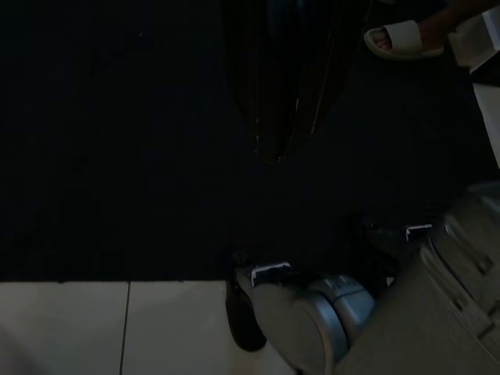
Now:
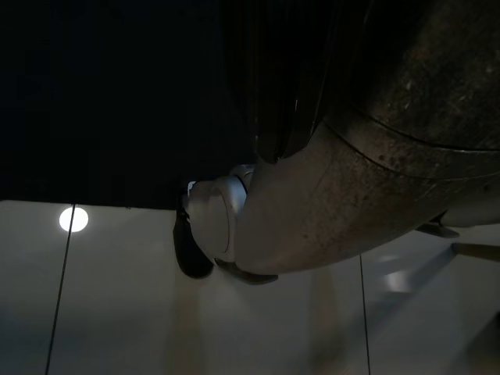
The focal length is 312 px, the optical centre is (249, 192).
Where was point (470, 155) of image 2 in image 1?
moved
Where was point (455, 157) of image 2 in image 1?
moved
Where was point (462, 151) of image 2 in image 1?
moved
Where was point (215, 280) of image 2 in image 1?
[267, 352]
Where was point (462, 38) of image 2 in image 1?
out of view
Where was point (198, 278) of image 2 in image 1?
[252, 351]
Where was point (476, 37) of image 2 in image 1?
out of view
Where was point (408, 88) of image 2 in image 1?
out of view
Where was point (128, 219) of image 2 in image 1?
[181, 294]
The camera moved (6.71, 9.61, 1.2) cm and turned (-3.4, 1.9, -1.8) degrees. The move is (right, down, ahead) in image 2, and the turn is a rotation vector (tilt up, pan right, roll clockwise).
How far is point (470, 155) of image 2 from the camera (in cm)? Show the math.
Same point in image 1: it moved, so can't triangulate
Estimated depth ≈ 8.8 cm
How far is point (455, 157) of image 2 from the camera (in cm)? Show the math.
Same point in image 1: it moved, so can't triangulate
Estimated depth ≈ 8.9 cm
